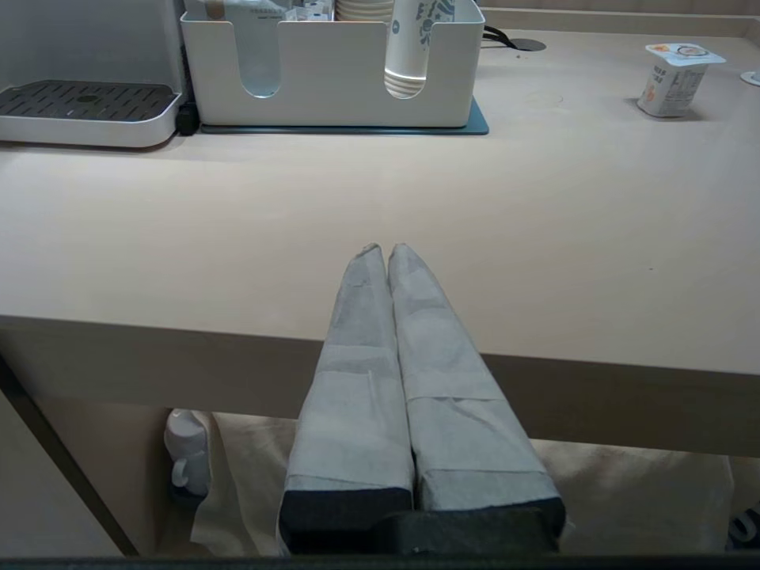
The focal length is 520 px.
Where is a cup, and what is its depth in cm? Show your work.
Location: (678, 80)
Endpoints: (675, 116), (687, 43)
Apparent size = sqrt((687 - 675)**2 + (116 - 43)**2) = 74 px
Real size ~ 7.8 cm
Depth = focal length * real size / apparent size = 520 * 7.8 / 74 = 54.8 cm
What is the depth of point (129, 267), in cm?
37.5
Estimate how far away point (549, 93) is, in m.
0.62
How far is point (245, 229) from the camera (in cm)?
40.8
